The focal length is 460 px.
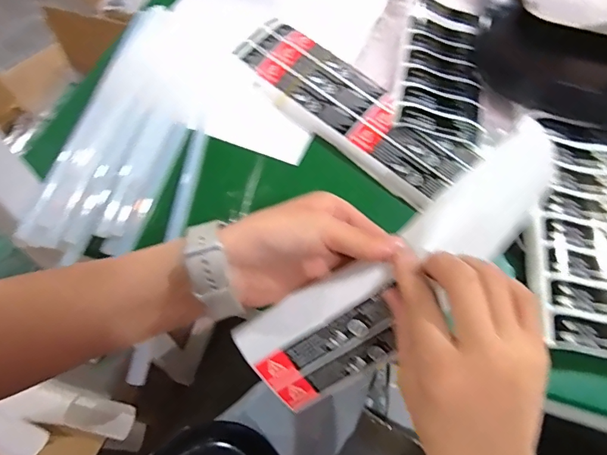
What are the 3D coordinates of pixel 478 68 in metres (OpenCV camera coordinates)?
(0.179, -0.163, 0.466)

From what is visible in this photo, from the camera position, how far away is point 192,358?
3.459 ft

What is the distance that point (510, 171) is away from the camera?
11.22 inches

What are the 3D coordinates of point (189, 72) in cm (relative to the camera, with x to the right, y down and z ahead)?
(-11.5, -15.6, 47.3)

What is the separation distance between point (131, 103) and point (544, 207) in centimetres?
38.2

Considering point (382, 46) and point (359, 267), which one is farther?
point (382, 46)

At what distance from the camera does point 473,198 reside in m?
0.28

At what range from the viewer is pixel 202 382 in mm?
1045

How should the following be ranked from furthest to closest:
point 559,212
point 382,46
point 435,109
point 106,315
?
point 382,46, point 435,109, point 559,212, point 106,315

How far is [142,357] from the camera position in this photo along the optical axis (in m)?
0.81

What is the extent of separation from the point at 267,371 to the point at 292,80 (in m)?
0.29

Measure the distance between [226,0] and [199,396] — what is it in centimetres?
81.6

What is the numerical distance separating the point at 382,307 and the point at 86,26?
1066 mm

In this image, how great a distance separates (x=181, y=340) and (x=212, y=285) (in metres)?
0.84

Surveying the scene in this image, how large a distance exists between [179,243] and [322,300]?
0.10m

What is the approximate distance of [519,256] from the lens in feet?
1.24

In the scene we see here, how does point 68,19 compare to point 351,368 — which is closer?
point 351,368

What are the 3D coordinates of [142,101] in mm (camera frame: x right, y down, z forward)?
(-152, -119, 445)

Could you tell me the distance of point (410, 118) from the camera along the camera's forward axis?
424 mm

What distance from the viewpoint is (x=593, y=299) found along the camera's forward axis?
350mm

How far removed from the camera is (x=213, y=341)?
42.41 inches

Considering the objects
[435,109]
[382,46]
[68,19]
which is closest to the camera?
[435,109]
